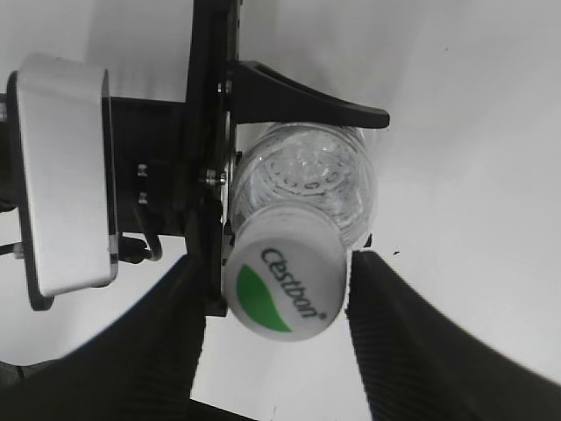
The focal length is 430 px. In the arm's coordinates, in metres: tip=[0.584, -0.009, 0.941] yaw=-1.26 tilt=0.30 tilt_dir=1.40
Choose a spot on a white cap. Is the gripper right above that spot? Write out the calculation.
White cap: at (282, 283)
Spot straight below the gripper: (278, 284)
Offset right in the picture ≈ 0.005 m
Offset up in the picture ≈ 0.008 m
Picture right, in the arm's axes = (cos(yaw), sin(yaw)) = (cos(-1.26), sin(-1.26)) = (0.306, -0.952)
Picture up, in the arm's axes = (-sin(yaw), cos(yaw)) = (0.952, 0.306)
Move = offset right · picture right + offset up · picture up = 0.005 · (0.306, -0.952) + 0.008 · (0.952, 0.306) = (0.009, -0.002) m
New position = tip + move = (0.584, -0.009) + (0.009, -0.002) = (0.593, -0.011) m
Distance to move = √(0.009² + (-0.002)²) = 0.009 m
Lined up (within 0.02 m)? 0.009 < 0.02, so yes
